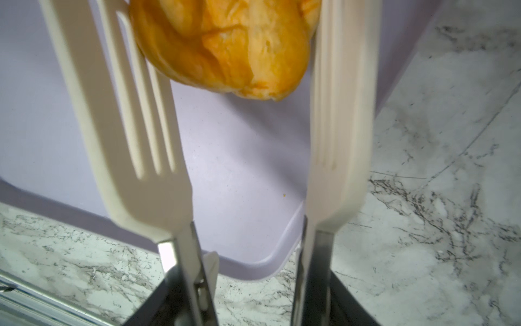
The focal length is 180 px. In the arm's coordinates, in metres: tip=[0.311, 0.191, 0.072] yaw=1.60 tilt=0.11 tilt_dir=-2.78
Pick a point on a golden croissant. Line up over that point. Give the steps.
Golden croissant: pixel (221, 45)
Going straight down, the gripper lands at: (253, 197)
Offset right in the image ≈ -0.011 m
Offset up in the image ≈ 0.093 m
Image right, in the arm's axes = (cos(yaw), sin(yaw)) = (cos(1.60), sin(1.60)) = (-0.029, 1.000)
Image up, in the arm's axes = (-sin(yaw), cos(yaw)) = (-1.000, -0.029)
Move = offset right × image right + offset up × image up = -0.011 × (-0.029, 1.000) + 0.093 × (-1.000, -0.029) = (-0.093, -0.014) m
Goal = tip + move = (0.311, 0.191) + (-0.093, -0.014) = (0.218, 0.177) m
Distance to move = √((-0.093)² + (-0.014)²) = 0.094 m
Lined up before moving (within 0.02 m)? 0.094 ≥ 0.02, so no
